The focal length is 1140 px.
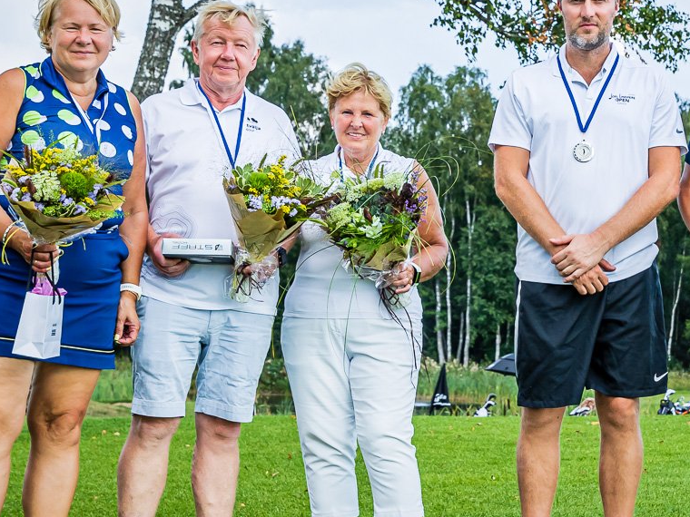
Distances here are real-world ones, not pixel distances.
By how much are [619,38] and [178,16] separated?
5.74 m

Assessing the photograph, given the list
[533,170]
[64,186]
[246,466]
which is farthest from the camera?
[246,466]

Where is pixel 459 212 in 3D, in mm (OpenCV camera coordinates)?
(4461, -1779, 44209)

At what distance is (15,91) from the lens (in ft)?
14.3

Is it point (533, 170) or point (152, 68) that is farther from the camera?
point (152, 68)

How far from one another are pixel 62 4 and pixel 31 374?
1.38 m

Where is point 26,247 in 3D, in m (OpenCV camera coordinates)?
(-1.10, -0.05, 4.19)

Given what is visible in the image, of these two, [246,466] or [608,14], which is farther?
[246,466]

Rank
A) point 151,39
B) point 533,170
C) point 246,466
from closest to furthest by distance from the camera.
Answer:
point 533,170 < point 246,466 < point 151,39

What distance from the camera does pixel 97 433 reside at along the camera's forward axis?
11.0m

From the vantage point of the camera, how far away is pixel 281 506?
7095 millimetres

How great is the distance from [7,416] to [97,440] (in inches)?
244

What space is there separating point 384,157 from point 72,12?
138cm

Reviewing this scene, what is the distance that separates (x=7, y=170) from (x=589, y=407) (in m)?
11.4

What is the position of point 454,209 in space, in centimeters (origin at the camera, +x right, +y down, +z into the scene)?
(386, -174, 4012)

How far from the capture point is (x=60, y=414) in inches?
177

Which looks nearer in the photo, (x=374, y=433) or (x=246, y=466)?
(x=374, y=433)

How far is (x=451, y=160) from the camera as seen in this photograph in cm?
508

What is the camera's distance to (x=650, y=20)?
48.4 ft

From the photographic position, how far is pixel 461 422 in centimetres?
1236

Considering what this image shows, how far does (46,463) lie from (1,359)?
484 mm

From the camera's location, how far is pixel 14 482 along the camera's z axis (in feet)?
26.9

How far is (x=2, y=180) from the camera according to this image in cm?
424
